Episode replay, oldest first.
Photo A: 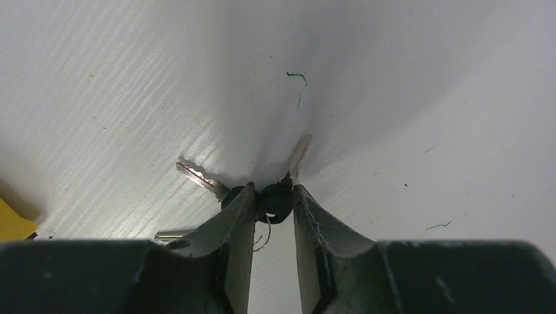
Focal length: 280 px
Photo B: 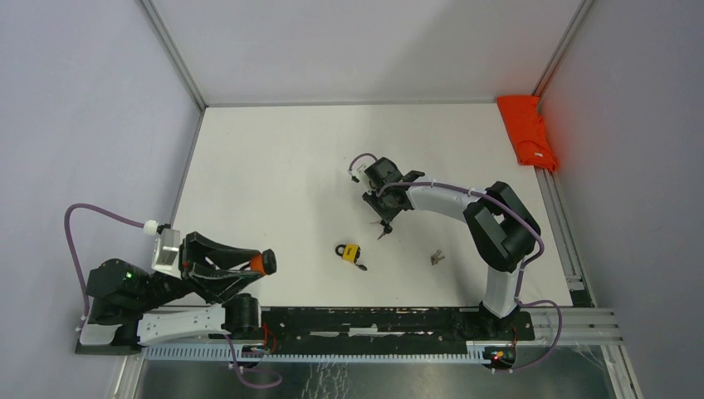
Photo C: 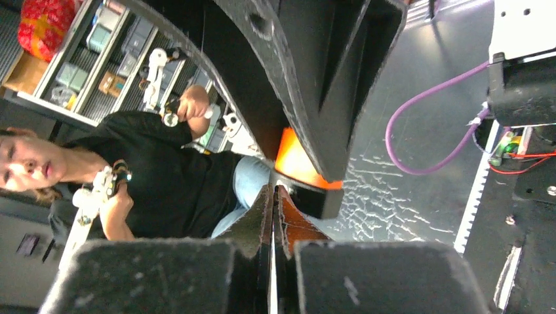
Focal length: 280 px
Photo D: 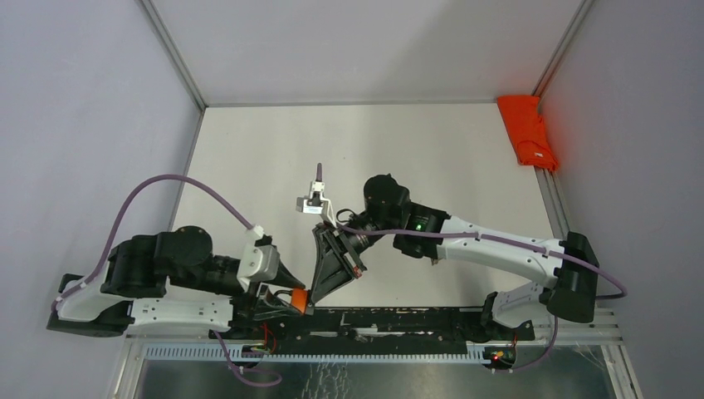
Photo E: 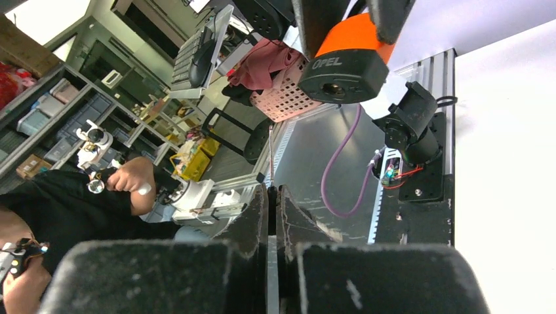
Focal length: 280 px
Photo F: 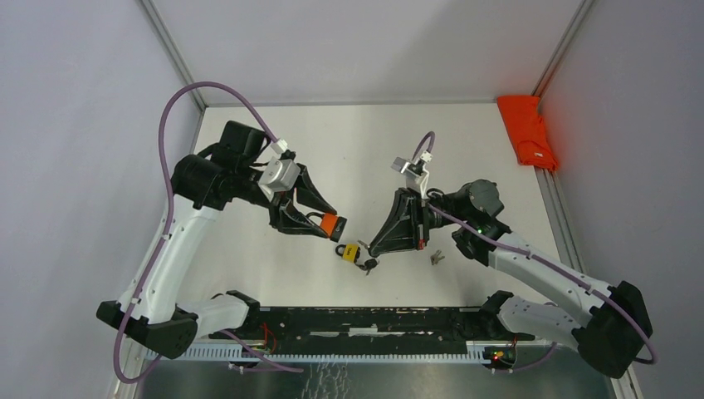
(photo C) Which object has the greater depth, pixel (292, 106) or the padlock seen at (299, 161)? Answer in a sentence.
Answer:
The padlock seen at (299, 161) sits farther back.
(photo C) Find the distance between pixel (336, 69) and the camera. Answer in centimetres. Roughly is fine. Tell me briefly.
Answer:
Somewhere near 11cm.
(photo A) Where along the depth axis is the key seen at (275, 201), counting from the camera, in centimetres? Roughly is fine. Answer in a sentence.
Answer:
Its depth is about 15cm.
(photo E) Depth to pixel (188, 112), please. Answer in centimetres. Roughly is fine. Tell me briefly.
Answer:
411cm from the camera.
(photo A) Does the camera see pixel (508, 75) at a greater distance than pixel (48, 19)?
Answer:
yep
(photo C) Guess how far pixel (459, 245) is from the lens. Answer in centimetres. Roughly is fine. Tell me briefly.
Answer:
Around 37cm.
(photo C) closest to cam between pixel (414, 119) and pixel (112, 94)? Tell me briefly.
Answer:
Should be pixel (414, 119).
